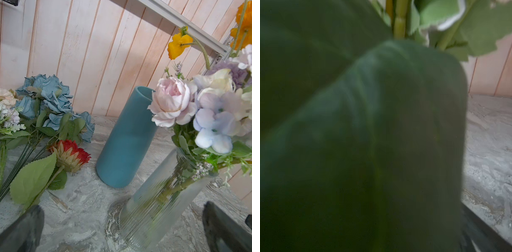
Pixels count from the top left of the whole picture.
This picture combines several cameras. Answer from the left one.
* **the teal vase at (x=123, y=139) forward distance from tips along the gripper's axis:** 0.211 meters
